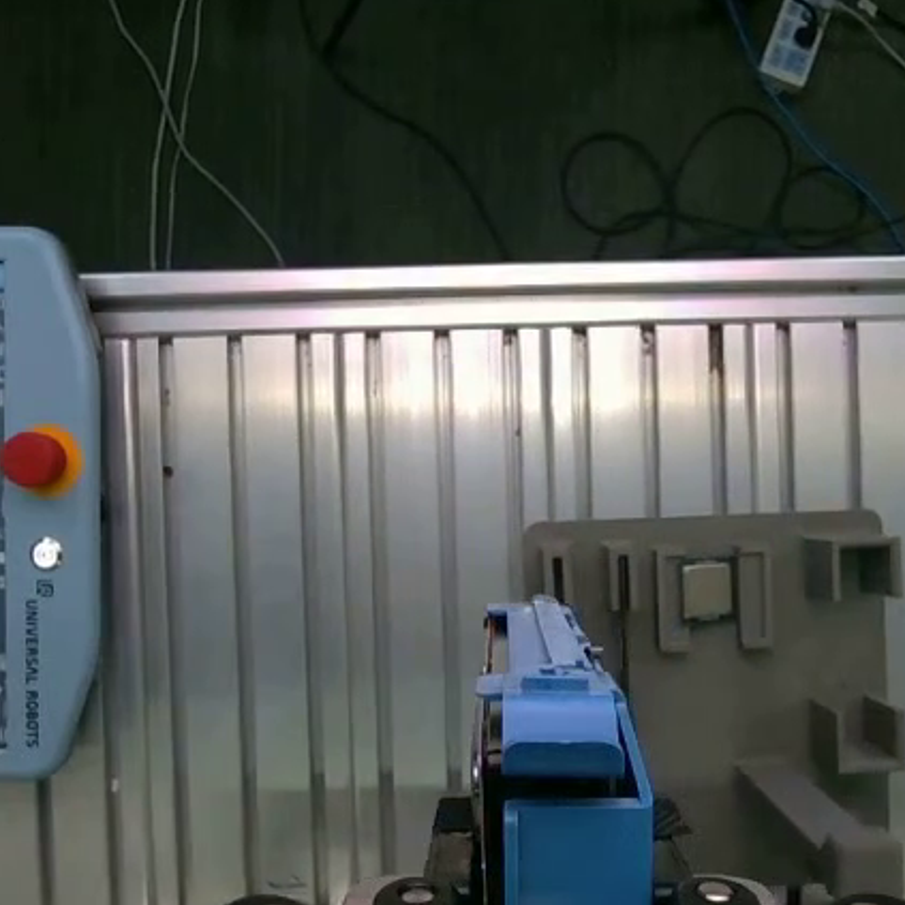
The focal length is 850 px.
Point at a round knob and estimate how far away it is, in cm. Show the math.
Location: (33, 456)
Edge pixels: (1, 459), (67, 459)
Apparent size = 67 - 1 = 66 px
Real size: about 3.1 cm
Depth = focal length * real size / apparent size = 850 * 3.1 / 66 = 39.9 cm
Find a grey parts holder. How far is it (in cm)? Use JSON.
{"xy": [737, 623], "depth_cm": 48.4}
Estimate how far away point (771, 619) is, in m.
0.480
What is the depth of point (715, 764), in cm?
49.0
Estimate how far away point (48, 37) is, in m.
1.313
